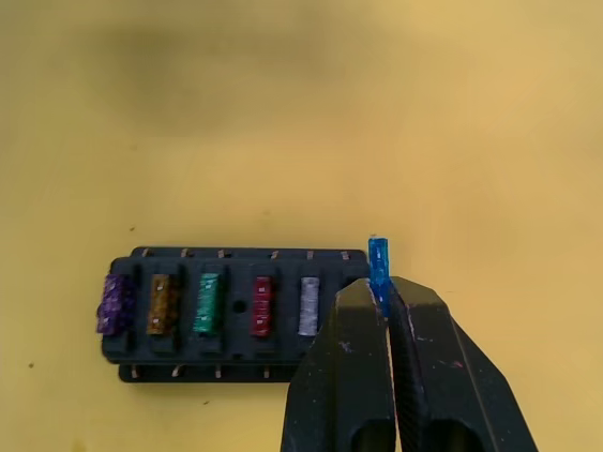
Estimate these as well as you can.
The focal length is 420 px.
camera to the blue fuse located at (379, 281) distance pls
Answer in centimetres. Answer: 9.8 centimetres.
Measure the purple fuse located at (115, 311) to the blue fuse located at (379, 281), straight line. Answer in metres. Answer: 0.096 metres.
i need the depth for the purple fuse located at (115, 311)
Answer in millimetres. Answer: 140 millimetres.
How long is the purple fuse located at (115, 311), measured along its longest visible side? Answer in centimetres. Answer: 2.0 centimetres.
